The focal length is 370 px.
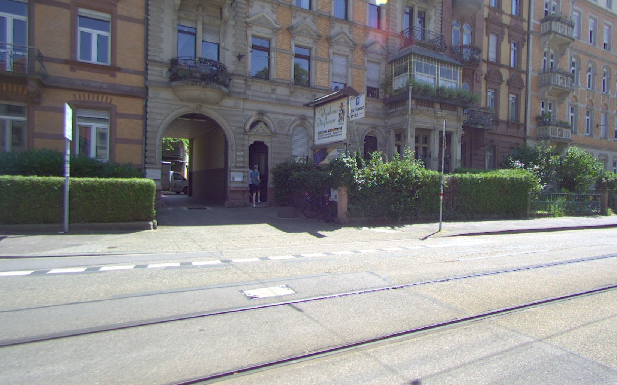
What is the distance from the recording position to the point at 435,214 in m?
14.8

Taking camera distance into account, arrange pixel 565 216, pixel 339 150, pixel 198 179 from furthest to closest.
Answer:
pixel 198 179, pixel 565 216, pixel 339 150

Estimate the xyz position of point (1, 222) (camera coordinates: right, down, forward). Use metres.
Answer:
(-7.27, 0.68, 9.18)

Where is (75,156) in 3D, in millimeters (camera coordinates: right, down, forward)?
(-7978, -1210, 13133)

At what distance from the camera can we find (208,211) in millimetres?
13763

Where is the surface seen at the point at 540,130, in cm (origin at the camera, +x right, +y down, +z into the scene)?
(1739, -444, 2669)

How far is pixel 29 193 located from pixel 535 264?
11397mm

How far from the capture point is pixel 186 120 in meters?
21.1

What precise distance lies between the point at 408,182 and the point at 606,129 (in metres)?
30.0

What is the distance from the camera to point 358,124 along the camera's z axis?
20239 mm

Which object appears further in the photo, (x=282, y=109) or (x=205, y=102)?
(x=282, y=109)

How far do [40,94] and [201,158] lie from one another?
1076 centimetres

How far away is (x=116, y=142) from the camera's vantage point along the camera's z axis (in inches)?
594

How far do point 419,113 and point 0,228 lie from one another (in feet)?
57.5

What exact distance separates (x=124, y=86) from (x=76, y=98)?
1704 millimetres

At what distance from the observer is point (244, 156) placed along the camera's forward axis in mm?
17372

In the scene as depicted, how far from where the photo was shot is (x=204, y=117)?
781 inches

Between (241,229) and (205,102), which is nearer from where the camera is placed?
(241,229)

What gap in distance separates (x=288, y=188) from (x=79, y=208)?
379 inches

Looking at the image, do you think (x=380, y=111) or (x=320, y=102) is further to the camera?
(x=380, y=111)

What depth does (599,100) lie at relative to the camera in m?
31.7

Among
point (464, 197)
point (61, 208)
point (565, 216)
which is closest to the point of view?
point (61, 208)

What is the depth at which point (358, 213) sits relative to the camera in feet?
43.2
